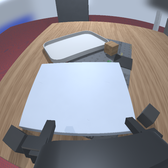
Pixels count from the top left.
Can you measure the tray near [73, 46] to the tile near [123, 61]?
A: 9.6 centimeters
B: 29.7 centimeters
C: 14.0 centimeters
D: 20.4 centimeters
D

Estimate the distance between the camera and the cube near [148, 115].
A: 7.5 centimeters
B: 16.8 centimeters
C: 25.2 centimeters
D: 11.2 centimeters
B

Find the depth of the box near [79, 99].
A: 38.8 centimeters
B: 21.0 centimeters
B

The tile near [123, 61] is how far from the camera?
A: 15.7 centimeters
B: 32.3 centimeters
B

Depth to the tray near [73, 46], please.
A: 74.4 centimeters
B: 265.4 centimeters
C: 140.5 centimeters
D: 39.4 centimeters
D

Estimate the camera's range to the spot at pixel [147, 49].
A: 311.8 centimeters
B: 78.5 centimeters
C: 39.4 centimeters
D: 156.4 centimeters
C

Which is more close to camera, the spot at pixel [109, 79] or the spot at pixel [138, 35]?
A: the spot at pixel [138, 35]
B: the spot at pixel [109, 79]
B

